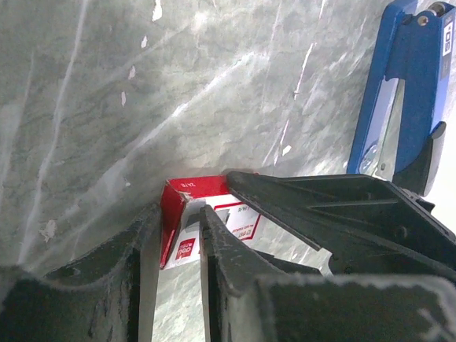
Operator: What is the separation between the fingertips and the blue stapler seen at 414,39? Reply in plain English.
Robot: Roughly 191 millimetres.
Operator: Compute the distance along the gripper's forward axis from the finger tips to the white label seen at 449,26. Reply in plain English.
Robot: About 121 millimetres, forward only.
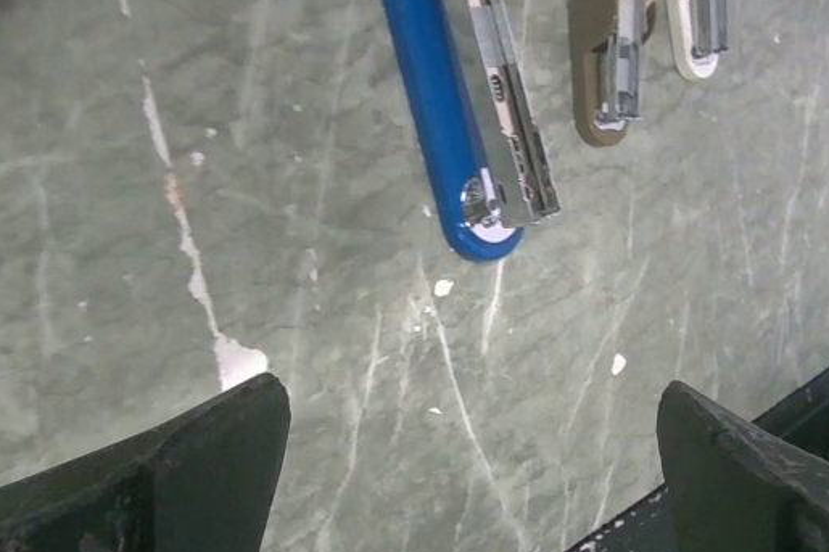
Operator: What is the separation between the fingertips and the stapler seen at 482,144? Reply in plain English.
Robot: Roughly 124 millimetres.
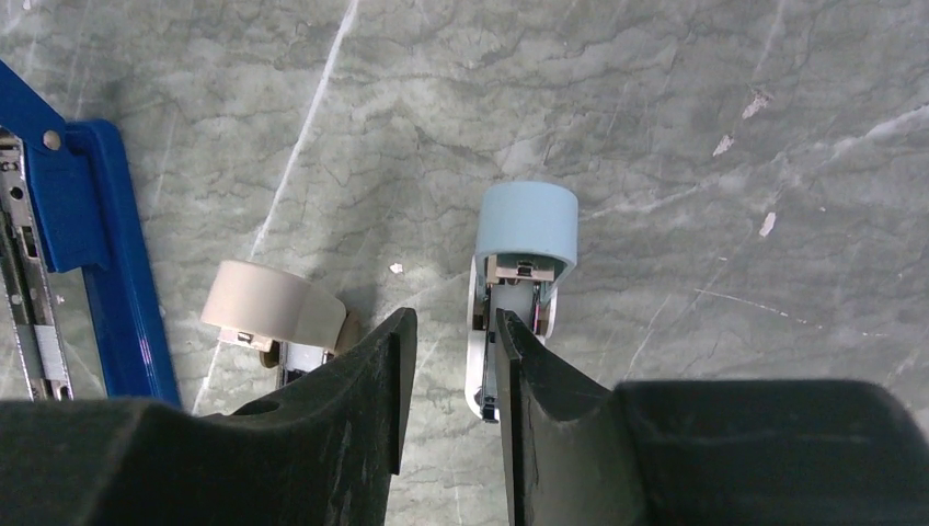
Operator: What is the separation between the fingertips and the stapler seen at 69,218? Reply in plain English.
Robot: Roughly 129 millimetres.
